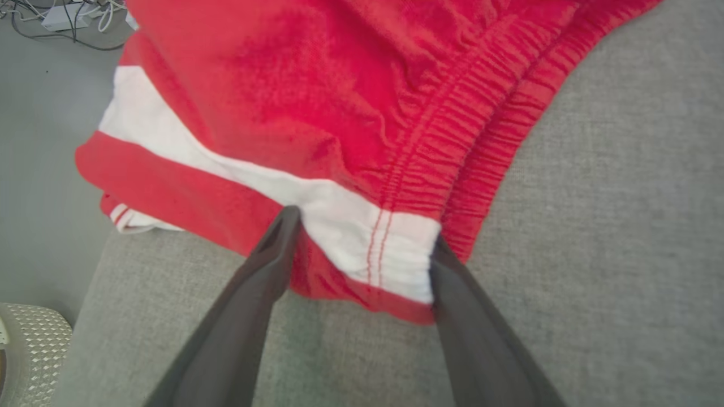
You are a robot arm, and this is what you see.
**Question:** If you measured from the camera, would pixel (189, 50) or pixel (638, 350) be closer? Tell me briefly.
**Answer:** Pixel (638, 350), I think.

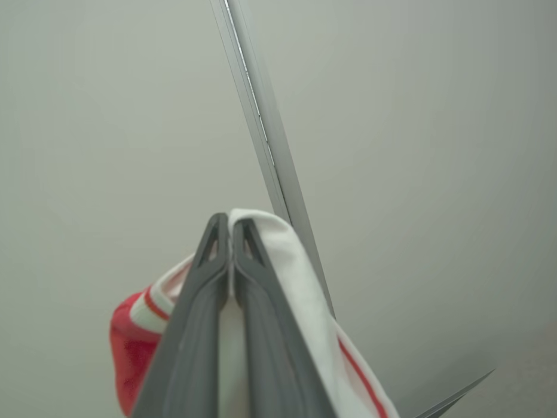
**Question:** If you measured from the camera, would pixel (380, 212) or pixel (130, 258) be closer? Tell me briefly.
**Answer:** Pixel (130, 258), I think.

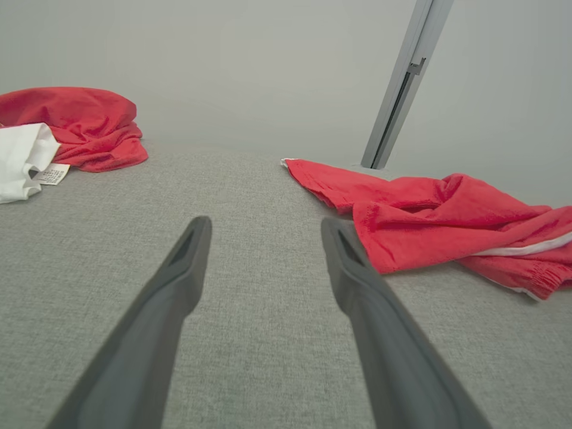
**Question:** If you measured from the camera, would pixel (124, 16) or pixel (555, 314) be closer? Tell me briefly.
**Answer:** Pixel (555, 314), I think.

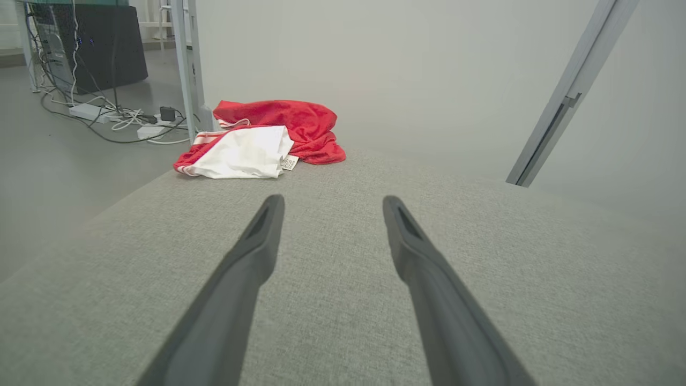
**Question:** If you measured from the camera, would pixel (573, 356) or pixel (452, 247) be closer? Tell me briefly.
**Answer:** Pixel (573, 356), I think.

